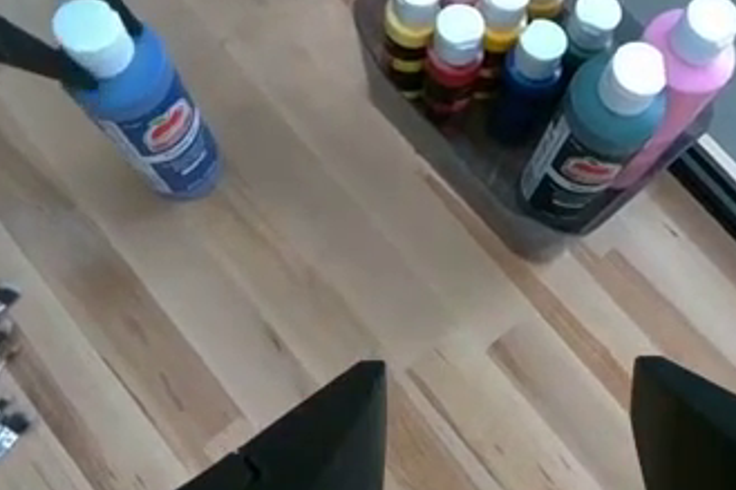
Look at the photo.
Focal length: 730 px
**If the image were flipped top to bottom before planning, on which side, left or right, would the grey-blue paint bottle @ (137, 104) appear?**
left

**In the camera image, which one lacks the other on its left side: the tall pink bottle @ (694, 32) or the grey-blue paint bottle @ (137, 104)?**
the grey-blue paint bottle

